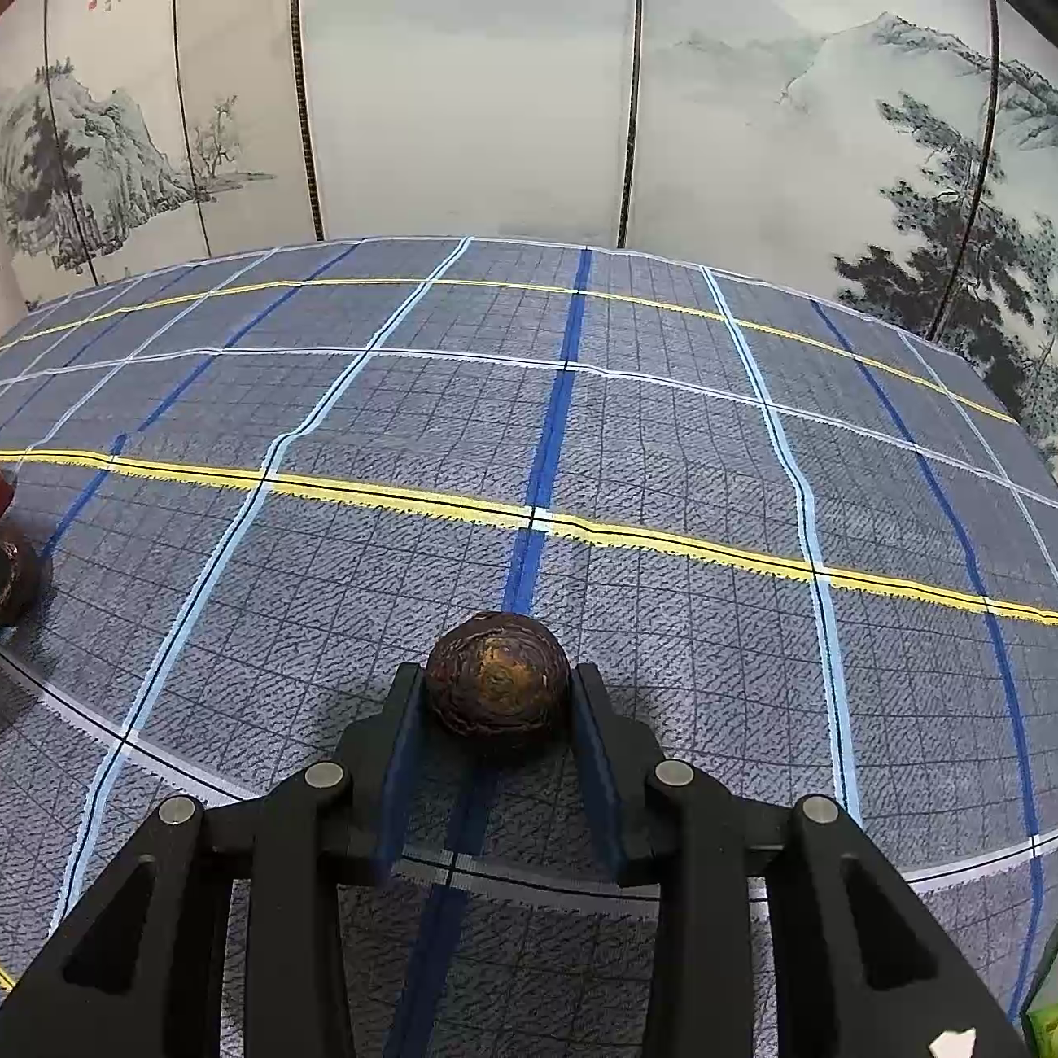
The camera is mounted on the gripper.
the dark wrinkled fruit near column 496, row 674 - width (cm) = 3
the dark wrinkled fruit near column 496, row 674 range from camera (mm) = 108
